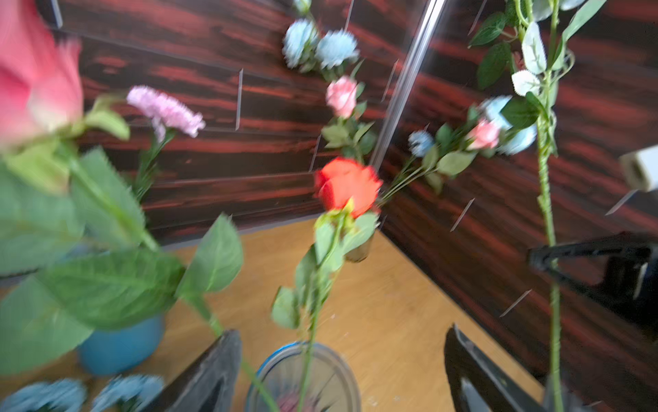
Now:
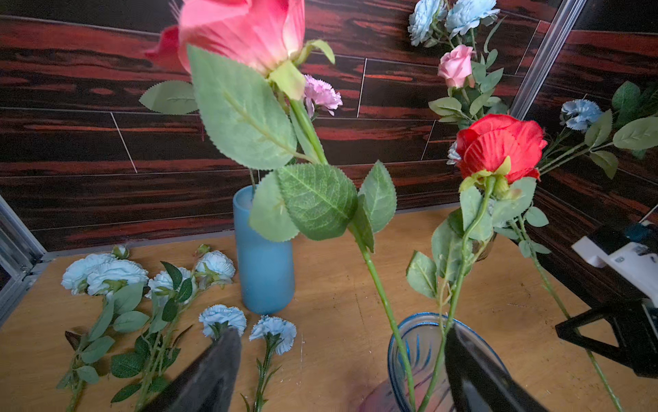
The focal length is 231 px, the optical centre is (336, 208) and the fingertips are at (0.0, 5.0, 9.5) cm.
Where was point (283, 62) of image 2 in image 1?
[39, 141]
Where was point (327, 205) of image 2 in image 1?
[138, 288]
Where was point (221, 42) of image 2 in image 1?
out of view
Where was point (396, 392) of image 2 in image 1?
out of view
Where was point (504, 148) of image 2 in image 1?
[348, 190]
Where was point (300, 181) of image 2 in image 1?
[86, 276]
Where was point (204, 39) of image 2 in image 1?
out of view
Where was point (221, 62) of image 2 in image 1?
out of view
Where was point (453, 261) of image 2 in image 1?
[313, 291]
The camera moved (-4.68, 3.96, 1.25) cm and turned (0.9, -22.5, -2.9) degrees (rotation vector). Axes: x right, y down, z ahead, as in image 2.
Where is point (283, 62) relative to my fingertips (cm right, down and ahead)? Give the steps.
In image 1: (39, 141)
Lens distortion: small
Corrected for the turn = (39, 141) rotated by (-0.9, 22.5, 2.9) degrees = (207, 155)
Disparity in y = 155 − 62 = 93 px
Pixels from centre = 155 − 208 = -53 px
Depth = (focal length × move down − pixels from centre × move ahead) ÷ disparity = (231 × 3.96 − (-53) × 1.25) ÷ 93 = (914.76 − (-66.25)) ÷ 93 = 981.01 ÷ 93 = 10.5 cm
Right of the camera ≈ -2.4 cm
Down from the camera ≈ -6.2 cm
From the fingertips = (right, down, depth) − fingertips = (-2.4, -6.2, 10.5) − (0.0, 5.0, 9.5) = (-2.4, -11.2, 1.0) cm
If I closed now, would that point be between the fingertips? no
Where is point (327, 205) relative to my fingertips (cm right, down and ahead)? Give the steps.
In image 1: (138, 288)
Lens distortion: small
Corrected for the turn = (138, 288) rotated by (-0.9, 22.5, 2.9) degrees = (257, 269)
Disparity in x = 257 − 327 = -70 px
Pixels from centre = 257 − 336 = -79 px
Depth = (focal length × move right − pixels from centre × move ahead) ÷ disparity = (231 × (-4.68) − (-79) × 1.25) ÷ (-70) = (-1081.08 − (-98.75)) ÷ (-70) = -982.33 ÷ (-70) = 14.0 cm
Right of the camera = (x − centre x) × depth ÷ focal length = (327 − 336) × 14.0 ÷ 231 = -0.5 cm
Down from the camera = (y − centre y) × depth ÷ focal length = (205 − 208) × 14.0 ÷ 231 = -0.2 cm
From the fingertips = (right, down, depth) − fingertips = (-0.5, -0.2, 14.0) − (0.0, 5.0, 9.5) = (-0.5, -5.2, 4.5) cm
If I closed now, would that point be between the fingertips? no
